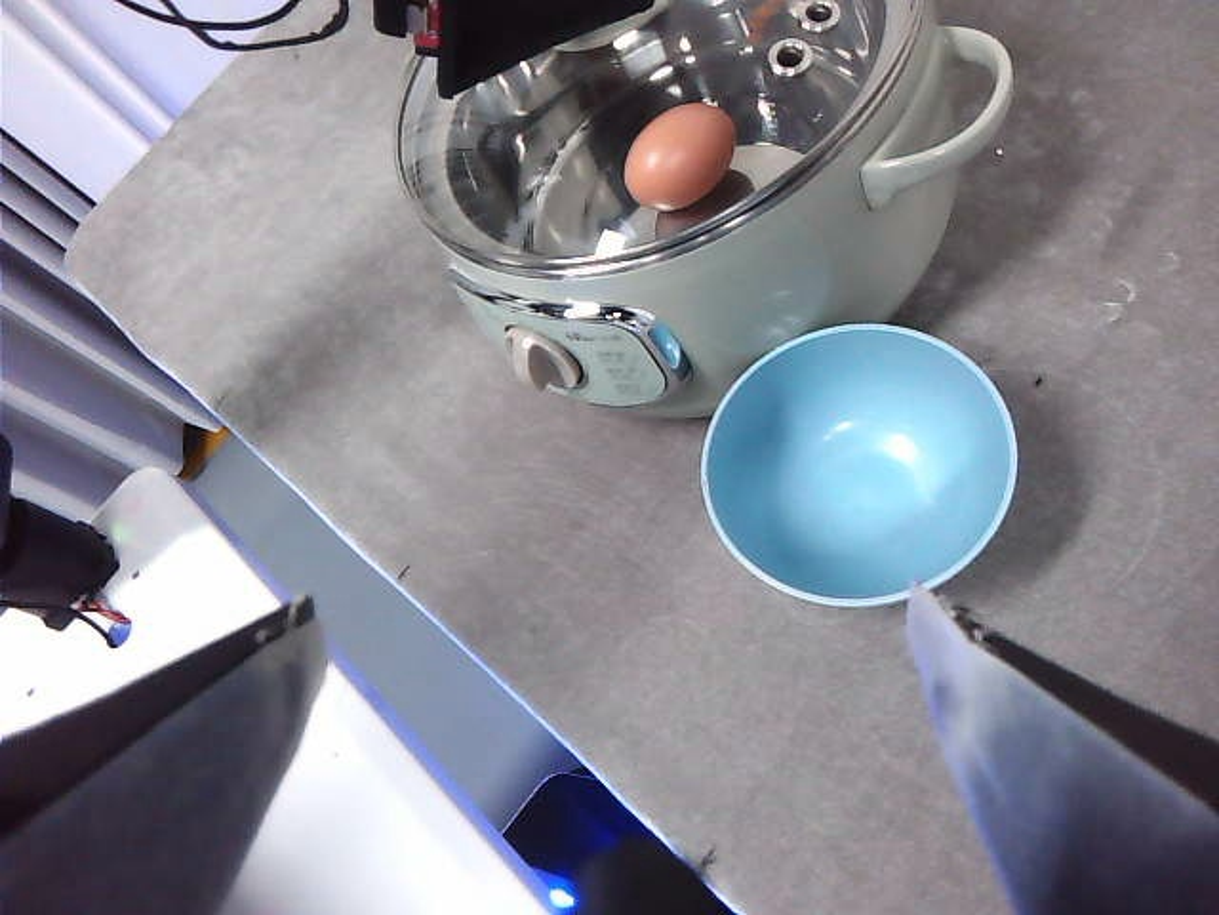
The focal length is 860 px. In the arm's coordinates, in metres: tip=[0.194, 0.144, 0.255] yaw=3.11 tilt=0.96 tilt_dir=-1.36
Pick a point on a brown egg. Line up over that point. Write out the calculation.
Brown egg: pixel (679, 157)
Going straight down, the gripper lands at: (827, 840)
Error right in the image: about -0.022 m
Error up in the image: about 0.283 m
Image right, in the arm's axes = (cos(yaw), sin(yaw)) = (cos(3.11), sin(3.11)) = (-1.000, 0.032)
Image up, in the arm's axes = (-sin(yaw), cos(yaw)) = (-0.032, -1.000)
Move = error right * image right + error up * image up = -0.022 * (-1.000, 0.032) + 0.283 * (-0.032, -1.000) = (0.013, -0.284) m
Goal = tip + move = (0.194, 0.144) + (0.013, -0.284) = (0.207, -0.140) m
Length of the move = sqrt(0.013^2 + (-0.284)^2) = 0.284 m
Lined up to begin with (within 0.02 m)? 0.284 >= 0.02, so no
